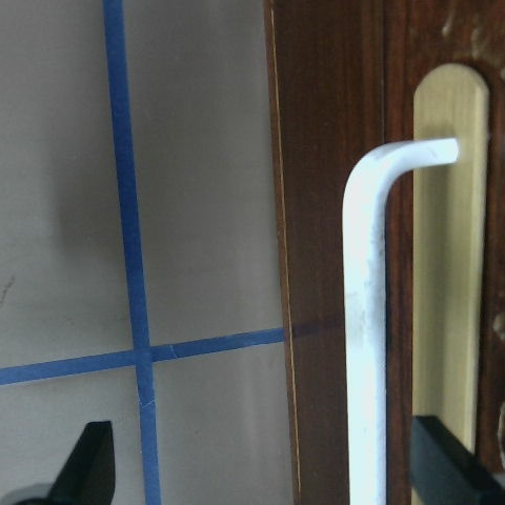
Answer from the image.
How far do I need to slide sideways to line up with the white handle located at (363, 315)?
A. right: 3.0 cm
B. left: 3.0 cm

A

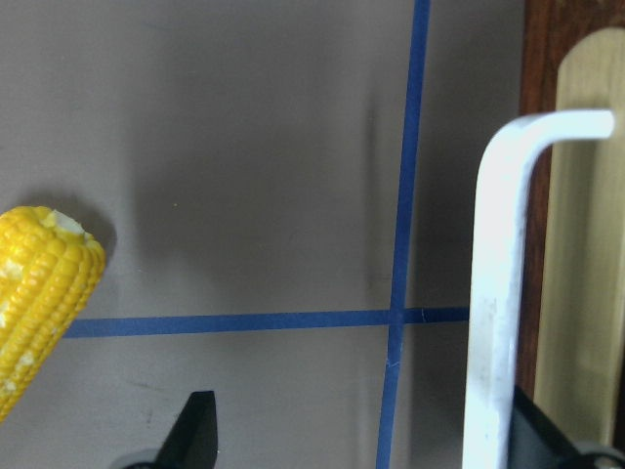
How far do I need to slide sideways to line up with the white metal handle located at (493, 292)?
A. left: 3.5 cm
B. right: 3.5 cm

B

